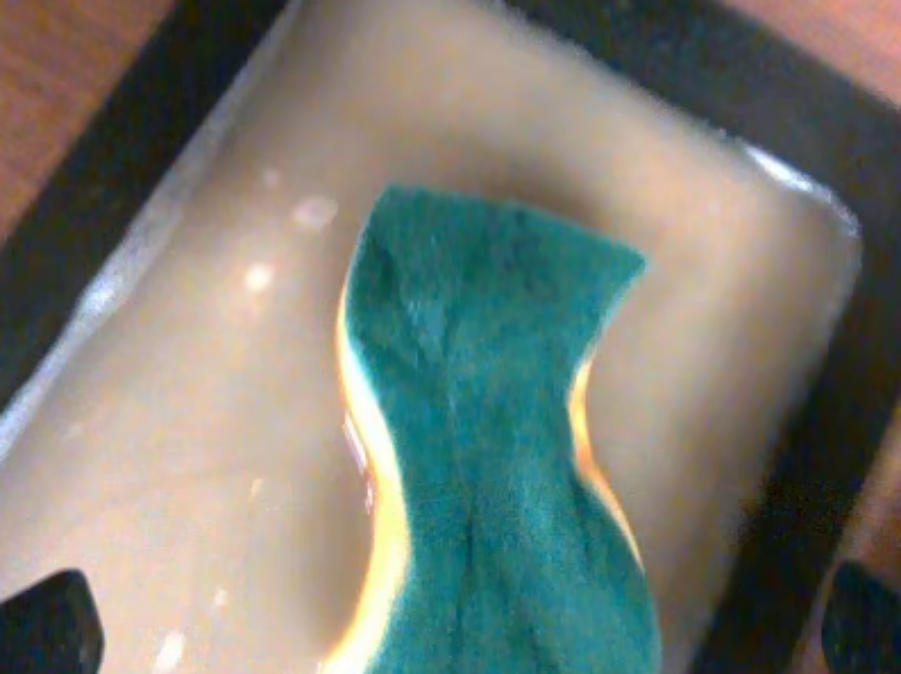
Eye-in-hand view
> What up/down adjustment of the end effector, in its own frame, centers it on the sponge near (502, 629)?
Down by 0.053 metres.
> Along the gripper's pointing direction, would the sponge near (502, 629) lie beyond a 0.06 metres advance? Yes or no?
No.
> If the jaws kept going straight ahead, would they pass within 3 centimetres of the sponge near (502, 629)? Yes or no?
No.
